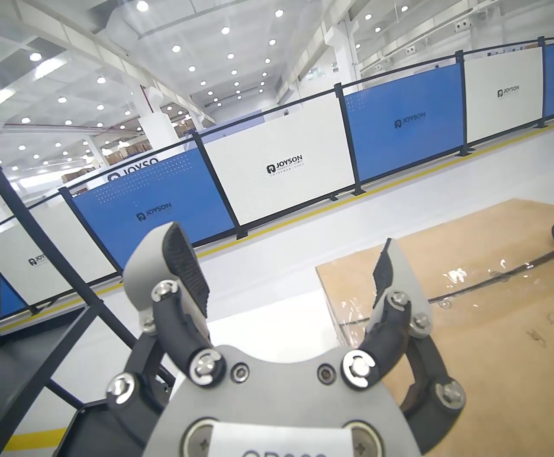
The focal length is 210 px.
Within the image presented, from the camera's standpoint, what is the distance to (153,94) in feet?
14.192

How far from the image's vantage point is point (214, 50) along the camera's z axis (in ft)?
14.535

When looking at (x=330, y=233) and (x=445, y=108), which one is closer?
(x=330, y=233)

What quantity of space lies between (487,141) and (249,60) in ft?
17.243

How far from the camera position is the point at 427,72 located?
1987 mm

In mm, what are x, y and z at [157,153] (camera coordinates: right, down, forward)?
(-1223, -732, 1962)

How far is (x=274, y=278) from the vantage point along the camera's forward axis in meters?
1.549

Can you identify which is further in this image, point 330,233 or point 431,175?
point 431,175

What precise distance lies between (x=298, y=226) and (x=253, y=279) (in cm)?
78.4

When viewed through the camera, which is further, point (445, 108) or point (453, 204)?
point (445, 108)

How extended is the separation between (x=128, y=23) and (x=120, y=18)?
153 mm

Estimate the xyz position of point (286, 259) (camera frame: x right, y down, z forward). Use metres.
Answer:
(0.032, 0.250, 1.718)

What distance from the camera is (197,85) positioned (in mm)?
5088

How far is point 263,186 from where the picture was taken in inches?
88.53

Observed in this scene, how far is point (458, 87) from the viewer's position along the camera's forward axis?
2067mm

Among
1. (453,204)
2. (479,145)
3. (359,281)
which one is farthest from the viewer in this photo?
(479,145)

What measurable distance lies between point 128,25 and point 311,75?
400.7cm

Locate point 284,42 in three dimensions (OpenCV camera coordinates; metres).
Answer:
(0.020, -4.548, 4.816)

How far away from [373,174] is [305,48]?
15.675ft

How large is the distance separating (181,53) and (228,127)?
3.908 m

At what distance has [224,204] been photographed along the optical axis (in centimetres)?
224.6

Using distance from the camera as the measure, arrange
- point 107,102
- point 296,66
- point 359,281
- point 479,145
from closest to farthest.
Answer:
point 359,281 < point 479,145 < point 107,102 < point 296,66

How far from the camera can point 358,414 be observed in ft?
0.164
